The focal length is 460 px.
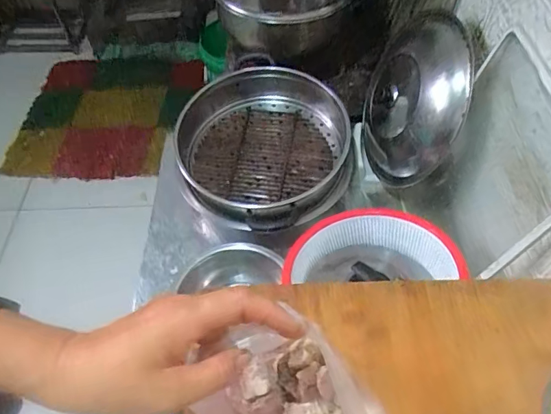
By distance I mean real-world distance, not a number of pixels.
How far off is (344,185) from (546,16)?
396mm

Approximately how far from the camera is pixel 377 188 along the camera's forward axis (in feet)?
3.178

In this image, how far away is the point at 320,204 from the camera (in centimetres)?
86.3

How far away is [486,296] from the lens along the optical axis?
46.3 cm

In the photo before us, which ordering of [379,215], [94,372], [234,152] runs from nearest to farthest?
[94,372] → [379,215] → [234,152]

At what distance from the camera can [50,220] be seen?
1.460 metres

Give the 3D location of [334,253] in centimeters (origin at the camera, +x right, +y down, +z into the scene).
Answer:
(9.9, 7.9, 78.1)

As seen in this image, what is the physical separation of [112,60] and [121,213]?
2.297 feet

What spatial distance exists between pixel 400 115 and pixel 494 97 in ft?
0.745

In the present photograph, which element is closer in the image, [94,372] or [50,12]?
[94,372]

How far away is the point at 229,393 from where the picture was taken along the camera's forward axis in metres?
0.403

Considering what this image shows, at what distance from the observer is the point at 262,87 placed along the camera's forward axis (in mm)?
971

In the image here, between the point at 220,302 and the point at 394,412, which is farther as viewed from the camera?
the point at 394,412

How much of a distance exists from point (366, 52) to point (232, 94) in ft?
1.151

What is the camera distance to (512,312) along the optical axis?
1.488ft

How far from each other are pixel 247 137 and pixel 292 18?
26.1cm

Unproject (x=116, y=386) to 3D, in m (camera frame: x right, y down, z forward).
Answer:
(-0.088, 0.099, 0.253)

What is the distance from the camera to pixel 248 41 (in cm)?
99.8

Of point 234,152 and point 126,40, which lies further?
point 126,40

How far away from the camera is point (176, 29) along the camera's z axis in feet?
5.764

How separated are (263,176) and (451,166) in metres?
0.350

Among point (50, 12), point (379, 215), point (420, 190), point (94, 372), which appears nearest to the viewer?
point (94, 372)

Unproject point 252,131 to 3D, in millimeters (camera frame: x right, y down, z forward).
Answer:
(-49, -162, 984)
